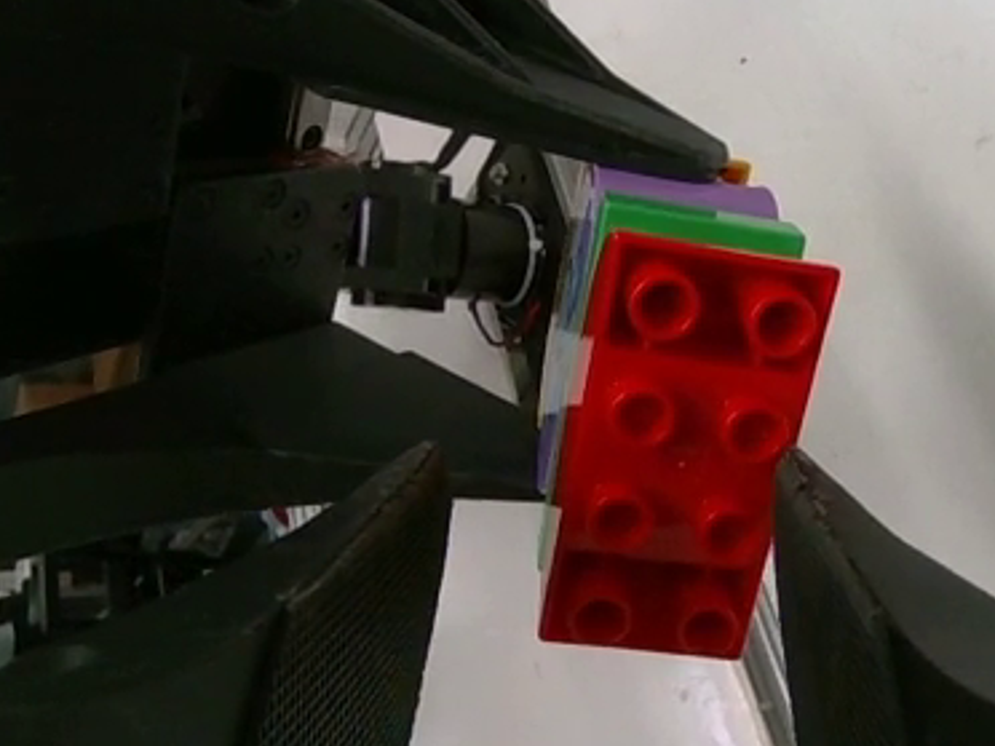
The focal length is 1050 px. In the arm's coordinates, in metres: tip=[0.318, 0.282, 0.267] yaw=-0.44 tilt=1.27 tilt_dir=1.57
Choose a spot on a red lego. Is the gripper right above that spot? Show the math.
Red lego: at (702, 332)
Spot straight below the gripper: (609, 466)
Offset right in the image ≈ 0.014 m
Offset up in the image ≈ 0.018 m
Image right, in the arm's axes = (cos(yaw), sin(yaw)) = (cos(-0.44), sin(-0.44)) = (0.905, -0.426)
Image up, in the arm's axes = (-sin(yaw), cos(yaw)) = (0.426, 0.905)
Move = offset right × image right + offset up × image up = 0.014 × (0.905, -0.426) + 0.018 × (0.426, 0.905) = (0.020, 0.010) m
Goal = tip + move = (0.318, 0.282) + (0.020, 0.010) = (0.338, 0.292) m
Length of the move = √(0.020² + 0.010²) = 0.022 m
Lined up (within 0.02 m)? 0.022 ≥ 0.02, so no
